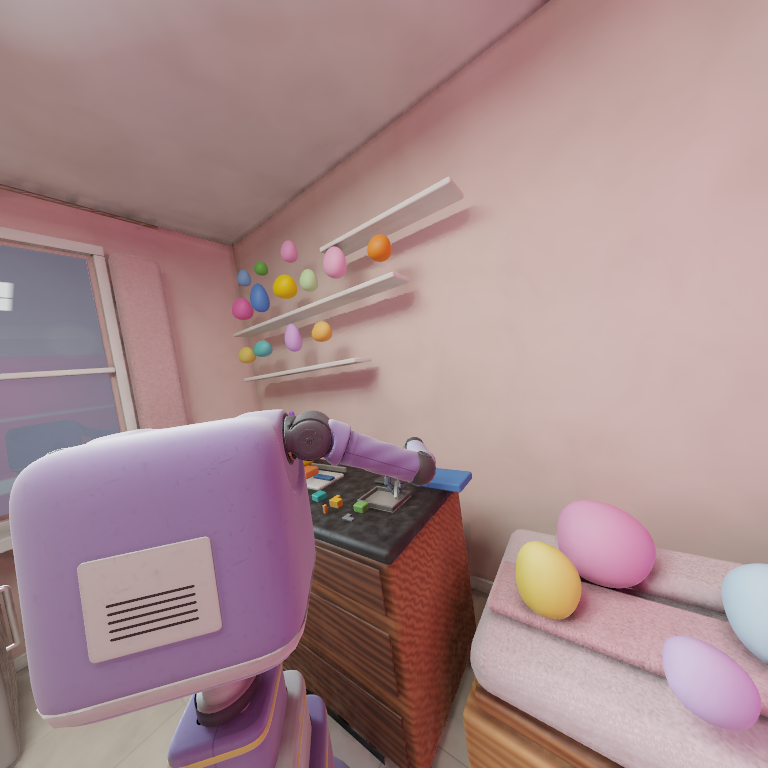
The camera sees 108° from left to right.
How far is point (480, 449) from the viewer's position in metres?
1.55

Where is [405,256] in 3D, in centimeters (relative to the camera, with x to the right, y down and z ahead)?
(12.9, -76.7, 166.6)

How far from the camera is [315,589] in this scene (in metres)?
1.08

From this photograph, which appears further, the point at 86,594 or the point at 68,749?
the point at 68,749

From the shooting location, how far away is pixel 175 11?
1022 mm

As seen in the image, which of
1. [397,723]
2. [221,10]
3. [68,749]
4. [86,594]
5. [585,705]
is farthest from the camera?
[68,749]

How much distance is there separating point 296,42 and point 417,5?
0.51 metres

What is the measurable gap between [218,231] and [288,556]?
2871 mm

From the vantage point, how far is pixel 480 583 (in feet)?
5.37

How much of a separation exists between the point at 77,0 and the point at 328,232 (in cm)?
125.0

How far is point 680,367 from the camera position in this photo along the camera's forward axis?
1059 mm

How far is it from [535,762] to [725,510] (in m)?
1.07

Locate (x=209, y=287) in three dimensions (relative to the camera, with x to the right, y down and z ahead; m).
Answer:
(-1.597, -0.883, 2.535)

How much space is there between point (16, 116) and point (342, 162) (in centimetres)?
156.1

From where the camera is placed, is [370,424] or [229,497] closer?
[229,497]

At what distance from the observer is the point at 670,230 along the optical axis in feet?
3.38

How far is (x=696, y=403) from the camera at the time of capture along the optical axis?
104.6cm

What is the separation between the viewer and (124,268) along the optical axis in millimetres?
1914

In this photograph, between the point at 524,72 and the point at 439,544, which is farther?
the point at 524,72

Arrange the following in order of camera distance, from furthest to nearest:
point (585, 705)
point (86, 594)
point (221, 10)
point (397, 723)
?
point (221, 10)
point (397, 723)
point (585, 705)
point (86, 594)

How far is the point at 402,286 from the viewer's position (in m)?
1.70

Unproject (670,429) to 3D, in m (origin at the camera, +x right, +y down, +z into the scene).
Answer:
(1.133, 0.180, 1.096)

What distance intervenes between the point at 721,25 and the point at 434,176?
102.5cm
